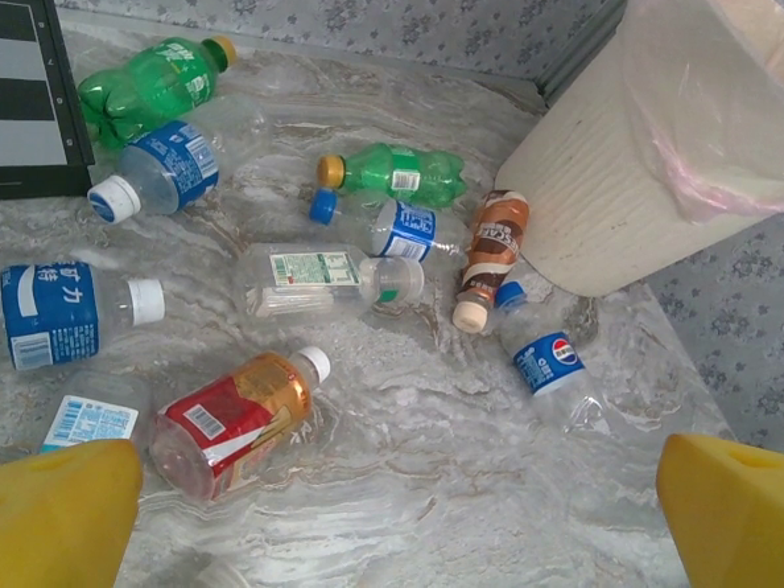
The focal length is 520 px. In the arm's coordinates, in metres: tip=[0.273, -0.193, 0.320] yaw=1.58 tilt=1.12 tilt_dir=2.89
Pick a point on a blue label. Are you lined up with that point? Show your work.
Blue label: pixel (49, 309)
Where the gripper would land if lowered vertically: (164, 577)
Offset right in the picture ≈ -0.103 m
Offset up in the picture ≈ 0.127 m
Picture right, in the arm's axes = (cos(yaw), sin(yaw)) = (cos(1.58), sin(1.58)) = (-0.009, 1.000)
Picture up, in the arm's axes = (-sin(yaw), cos(yaw)) = (-1.000, -0.009)
Move = offset right × picture right + offset up × picture up = -0.103 × (-0.009, 1.000) + 0.127 × (-1.000, -0.009) = (-0.126, -0.104) m
Goal = tip + move = (0.273, -0.193) + (-0.126, -0.104) = (0.147, -0.297) m
Distance to move = √((-0.126)² + (-0.104)²) = 0.163 m
Lined up (within 0.02 m)? 0.163 ≥ 0.02, so no
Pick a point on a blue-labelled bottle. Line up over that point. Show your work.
Blue-labelled bottle: pixel (565, 393)
Where the gripper would land if lowered vertically: (164, 577)
Offset right in the picture ≈ 0.310 m
Offset up in the picture ≈ 0.157 m
Picture right, in the arm's axes = (cos(yaw), sin(yaw)) = (cos(1.58), sin(1.58)) = (-0.009, 1.000)
Picture up, in the arm's axes = (-sin(yaw), cos(yaw)) = (-1.000, -0.009)
Move = offset right × picture right + offset up × picture up = 0.310 × (-0.009, 1.000) + 0.157 × (-1.000, -0.009) = (-0.160, 0.309) m
Goal = tip + move = (0.273, -0.193) + (-0.160, 0.309) = (0.113, 0.116) m
Distance to move = √((-0.160)² + 0.309²) = 0.348 m
Already lined up (within 0.02 m)? 0.348 ≥ 0.02, so no
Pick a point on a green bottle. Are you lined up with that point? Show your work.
Green bottle: pixel (411, 175)
Where the gripper would land if lowered vertically: (164, 577)
Offset right in the picture ≈ 0.141 m
Offset up in the picture ≈ 0.347 m
Picture right, in the arm's axes = (cos(yaw), sin(yaw)) = (cos(1.58), sin(1.58)) = (-0.009, 1.000)
Picture up, in the arm's axes = (-sin(yaw), cos(yaw)) = (-1.000, -0.009)
Move = offset right × picture right + offset up × picture up = 0.141 × (-0.009, 1.000) + 0.347 × (-1.000, -0.009) = (-0.348, 0.138) m
Goal = tip + move = (0.273, -0.193) + (-0.348, 0.138) = (-0.075, -0.055) m
Distance to move = √((-0.348)² + 0.138²) = 0.374 m
Lined up (within 0.02 m)? 0.374 ≥ 0.02, so no
